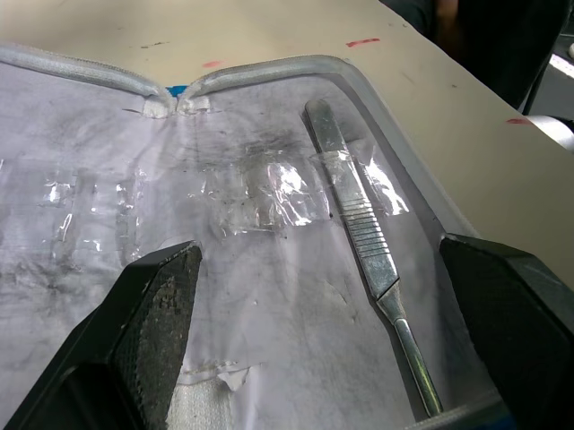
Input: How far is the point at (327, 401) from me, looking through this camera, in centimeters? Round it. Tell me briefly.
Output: Somewhere near 8 cm.
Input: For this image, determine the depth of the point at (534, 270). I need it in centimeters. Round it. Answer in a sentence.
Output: The depth is 7 cm.
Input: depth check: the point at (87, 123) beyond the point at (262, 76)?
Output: No
